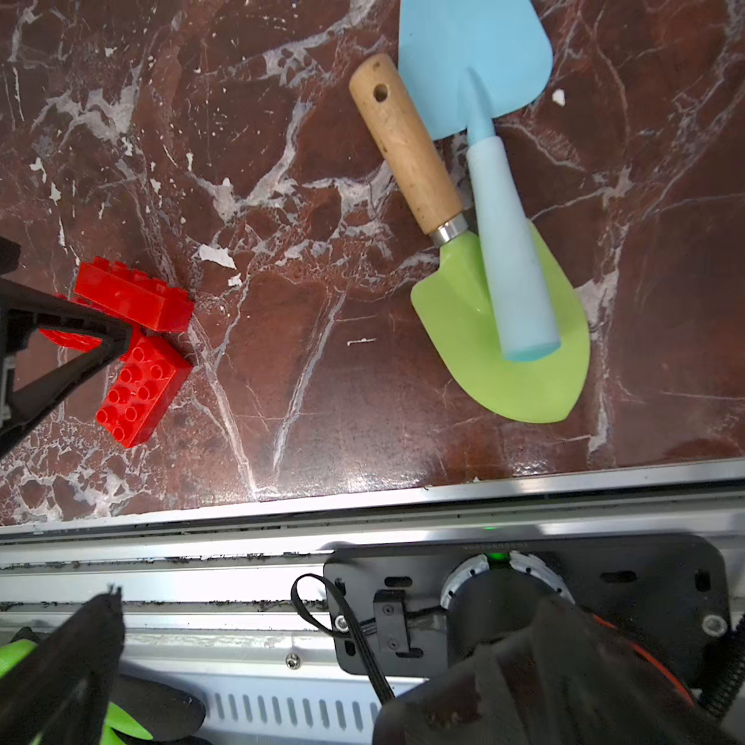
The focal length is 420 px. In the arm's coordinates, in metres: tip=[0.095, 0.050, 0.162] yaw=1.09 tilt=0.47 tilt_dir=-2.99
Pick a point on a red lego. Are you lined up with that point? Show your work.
Red lego: at (153, 374)
Where the gripper would land: (395, 441)
Error right in the image ~ -0.145 m
Error up in the image ~ 0.036 m
Image right, in the arm's axes = (cos(yaw), sin(yaw)) = (cos(1.09), sin(1.09)) = (0.462, 0.887)
Image up, in the arm's axes = (-sin(yaw), cos(yaw)) = (-0.887, 0.462)
Move = error right * image right + error up * image up = -0.145 * (0.462, 0.887) + 0.036 * (-0.887, 0.462) = (-0.099, -0.112) m
Goal = tip + move = (0.095, 0.050) + (-0.099, -0.112) = (-0.004, -0.062) m
Length of the move = sqrt((-0.099)**2 + (-0.112)**2) = 0.149 m
Lined up (within 0.02 m)? 0.149 >= 0.02, so no
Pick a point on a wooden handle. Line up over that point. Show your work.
Wooden handle: at (377, 86)
Where the gripper would land: (395, 441)
Error right in the image ~ -0.007 m
Error up in the image ~ 0.167 m
Image right, in the arm's axes = (cos(yaw), sin(yaw)) = (cos(1.09), sin(1.09)) = (0.462, 0.887)
Image up, in the arm's axes = (-sin(yaw), cos(yaw)) = (-0.887, 0.462)
Move = error right * image right + error up * image up = -0.007 * (0.462, 0.887) + 0.167 * (-0.887, 0.462) = (-0.151, 0.071) m
Goal = tip + move = (0.095, 0.050) + (-0.151, 0.071) = (-0.056, 0.121) m
Length of the move = sqrt((-0.151)**2 + 0.071**2) = 0.167 m
Lined up to begin with (within 0.02 m)? 0.167 >= 0.02, so no
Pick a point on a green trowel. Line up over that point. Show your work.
Green trowel: at (530, 392)
Where the gripper would land: (395, 441)
Error right in the image ~ 0.070 m
Error up in the image ~ 0.031 m
Image right, in the arm's axes = (cos(yaw), sin(yaw)) = (cos(1.09), sin(1.09)) = (0.462, 0.887)
Image up, in the arm's axes = (-sin(yaw), cos(yaw)) = (-0.887, 0.462)
Move = error right * image right + error up * image up = 0.070 * (0.462, 0.887) + 0.031 * (-0.887, 0.462) = (0.005, 0.076) m
Goal = tip + move = (0.095, 0.050) + (0.005, 0.076) = (0.100, 0.126) m
Length of the move = sqrt(0.005**2 + 0.076**2) = 0.076 m
Lined up to begin with (within 0.02 m)? 0.076 >= 0.02, so no
